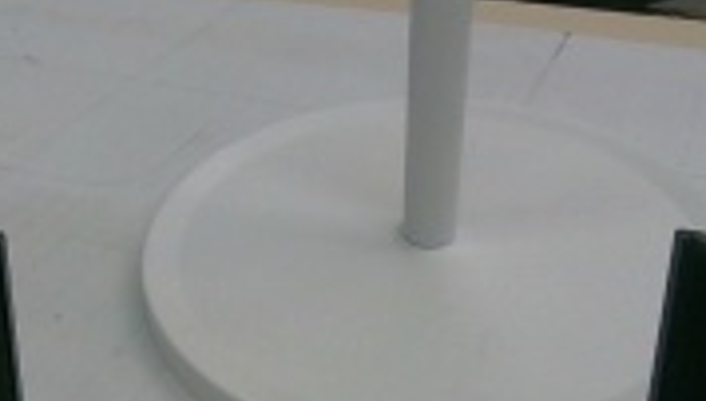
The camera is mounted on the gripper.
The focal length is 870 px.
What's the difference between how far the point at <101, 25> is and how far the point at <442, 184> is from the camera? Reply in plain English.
230 millimeters farther.
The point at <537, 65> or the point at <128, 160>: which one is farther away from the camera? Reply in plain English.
It's the point at <537, 65>.
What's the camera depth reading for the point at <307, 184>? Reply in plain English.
Looks like 345 millimeters.
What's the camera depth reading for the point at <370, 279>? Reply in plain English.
Close to 293 millimeters.
